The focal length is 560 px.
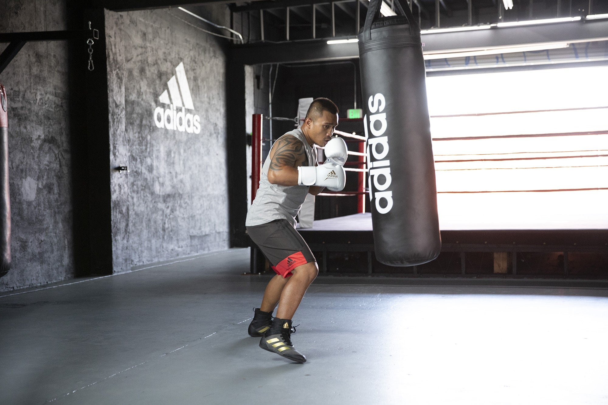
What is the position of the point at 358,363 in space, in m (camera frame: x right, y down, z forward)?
(0.23, 0.69, 2.40)

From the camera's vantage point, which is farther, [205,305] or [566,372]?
[205,305]

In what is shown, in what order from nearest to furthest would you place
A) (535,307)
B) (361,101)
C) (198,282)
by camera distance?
(535,307)
(198,282)
(361,101)

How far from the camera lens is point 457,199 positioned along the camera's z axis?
843cm

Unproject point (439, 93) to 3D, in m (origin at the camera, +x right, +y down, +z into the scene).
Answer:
(2.02, -1.63, 8.38)

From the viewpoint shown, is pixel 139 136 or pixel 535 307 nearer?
pixel 535 307

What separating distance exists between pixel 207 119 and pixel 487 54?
401 cm

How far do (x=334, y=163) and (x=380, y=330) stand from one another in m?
1.00

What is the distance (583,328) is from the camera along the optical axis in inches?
117

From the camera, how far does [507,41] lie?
21.0ft

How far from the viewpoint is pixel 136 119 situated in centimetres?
608

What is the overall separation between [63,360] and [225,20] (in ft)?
21.6

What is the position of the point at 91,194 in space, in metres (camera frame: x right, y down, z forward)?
(-2.09, -0.08, 5.51)

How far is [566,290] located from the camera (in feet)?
13.5

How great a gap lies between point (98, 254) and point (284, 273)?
11.3 feet

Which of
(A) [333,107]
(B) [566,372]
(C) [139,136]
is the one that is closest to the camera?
(B) [566,372]

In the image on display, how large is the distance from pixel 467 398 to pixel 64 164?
4520 mm

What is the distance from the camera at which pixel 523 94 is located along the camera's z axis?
796 centimetres

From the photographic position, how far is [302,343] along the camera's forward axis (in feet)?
9.16

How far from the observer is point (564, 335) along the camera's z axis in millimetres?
2836

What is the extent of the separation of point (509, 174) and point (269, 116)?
379 centimetres

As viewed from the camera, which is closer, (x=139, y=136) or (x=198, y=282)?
(x=198, y=282)

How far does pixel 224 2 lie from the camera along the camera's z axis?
17.0ft
